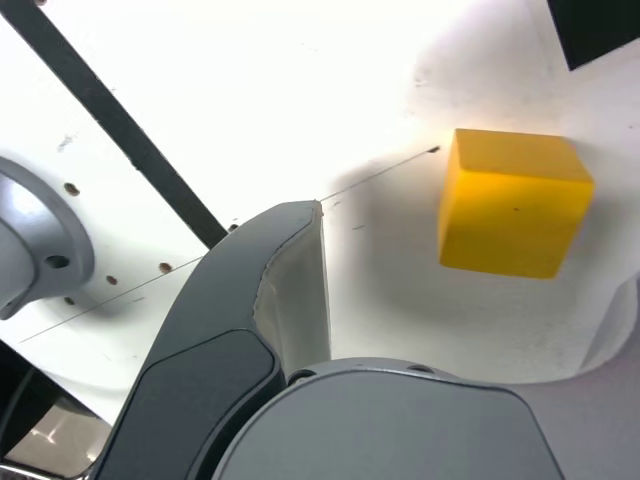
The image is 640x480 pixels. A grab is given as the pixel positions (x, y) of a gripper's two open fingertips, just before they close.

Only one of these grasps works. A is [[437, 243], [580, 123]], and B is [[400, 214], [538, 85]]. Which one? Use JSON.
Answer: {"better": "A", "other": "slips"}

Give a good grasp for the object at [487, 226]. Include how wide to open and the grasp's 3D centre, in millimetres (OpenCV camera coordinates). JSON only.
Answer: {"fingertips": [[421, 235], [593, 125]], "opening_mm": 72, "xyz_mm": [69, -20, 150]}

